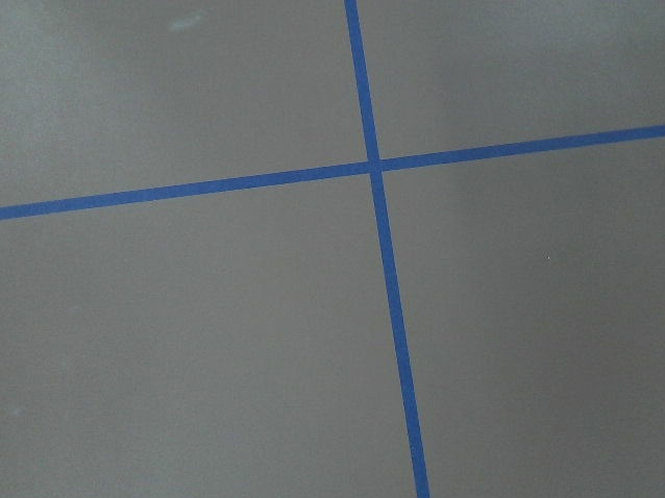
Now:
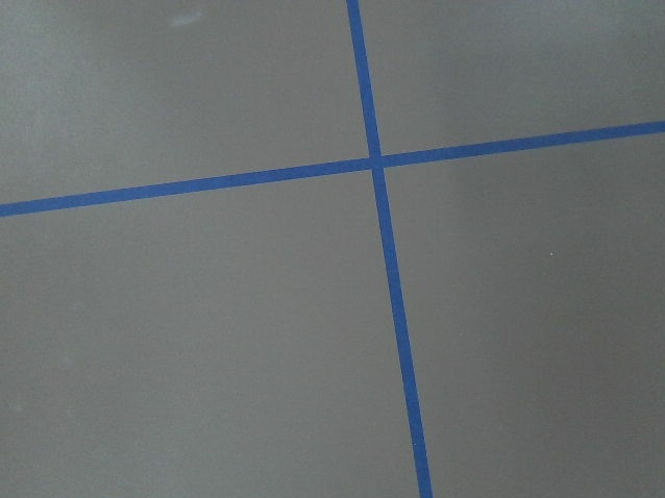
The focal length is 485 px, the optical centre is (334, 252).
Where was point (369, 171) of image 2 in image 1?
[367, 175]
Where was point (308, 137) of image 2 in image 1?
[306, 140]
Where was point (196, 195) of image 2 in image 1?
[195, 198]
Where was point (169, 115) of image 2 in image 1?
[168, 118]
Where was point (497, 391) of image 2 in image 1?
[495, 394]
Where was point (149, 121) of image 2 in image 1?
[148, 124]
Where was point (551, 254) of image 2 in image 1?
[549, 258]
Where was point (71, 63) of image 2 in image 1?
[70, 66]
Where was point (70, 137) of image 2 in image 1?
[68, 140]
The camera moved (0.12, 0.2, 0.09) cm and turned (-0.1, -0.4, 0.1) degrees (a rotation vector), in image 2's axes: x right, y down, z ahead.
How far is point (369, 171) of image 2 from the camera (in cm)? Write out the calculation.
In image 1: (367, 175)
Lens distortion: small
Corrected for the turn = (367, 175) rotated by (0.1, 0.4, -0.1) degrees = (370, 174)
Shift in y = 174 - 171 = 3 px, too small to triangulate
Estimated depth ≈ 40.2 cm
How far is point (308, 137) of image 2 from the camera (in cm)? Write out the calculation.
In image 1: (306, 140)
Lens distortion: small
Corrected for the turn = (306, 140) rotated by (0.1, 0.4, -0.1) degrees = (309, 139)
Shift in y = 139 - 137 = 2 px, too small to triangulate
Estimated depth ≈ 40.2 cm
